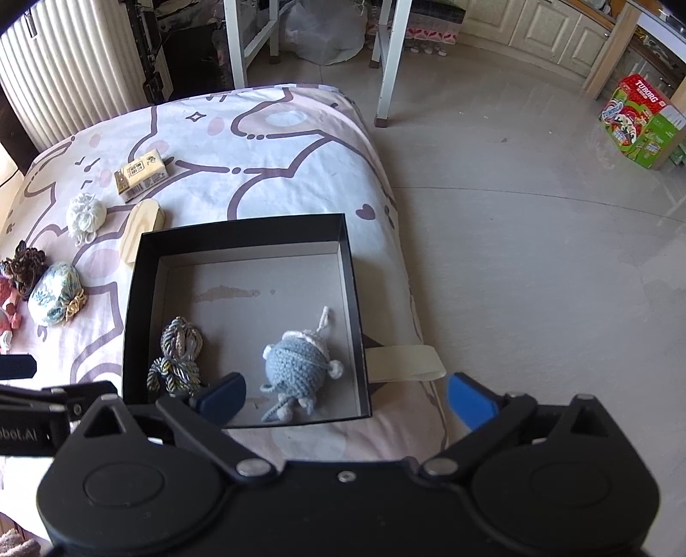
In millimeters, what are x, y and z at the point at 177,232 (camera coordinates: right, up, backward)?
(-161, 62, -266)

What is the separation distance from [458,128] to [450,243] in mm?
404

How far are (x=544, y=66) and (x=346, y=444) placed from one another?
1900 mm

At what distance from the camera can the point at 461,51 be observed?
1.019 m

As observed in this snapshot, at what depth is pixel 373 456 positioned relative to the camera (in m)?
0.268

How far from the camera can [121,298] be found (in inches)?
11.78

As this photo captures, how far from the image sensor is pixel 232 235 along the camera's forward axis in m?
0.285

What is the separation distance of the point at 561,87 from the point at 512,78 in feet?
1.304

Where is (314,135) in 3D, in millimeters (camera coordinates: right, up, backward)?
(-51, 238, -426)

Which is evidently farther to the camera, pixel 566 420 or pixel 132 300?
pixel 132 300

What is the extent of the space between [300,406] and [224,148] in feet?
1.209

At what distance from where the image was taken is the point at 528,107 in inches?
34.58

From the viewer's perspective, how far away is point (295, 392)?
245mm

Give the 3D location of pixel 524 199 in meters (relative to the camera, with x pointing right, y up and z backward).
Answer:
(0.418, 0.233, -0.658)

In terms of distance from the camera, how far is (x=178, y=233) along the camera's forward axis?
26.9 cm

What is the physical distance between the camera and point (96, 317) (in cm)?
28.6

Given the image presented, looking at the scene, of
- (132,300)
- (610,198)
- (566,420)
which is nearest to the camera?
(566,420)

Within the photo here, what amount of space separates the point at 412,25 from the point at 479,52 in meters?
0.456

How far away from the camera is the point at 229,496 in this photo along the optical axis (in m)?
0.046

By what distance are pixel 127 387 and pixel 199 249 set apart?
154 mm

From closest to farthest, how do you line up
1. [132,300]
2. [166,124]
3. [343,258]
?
[132,300]
[343,258]
[166,124]

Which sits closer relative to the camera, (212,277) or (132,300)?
(132,300)

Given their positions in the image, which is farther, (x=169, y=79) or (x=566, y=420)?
(x=169, y=79)
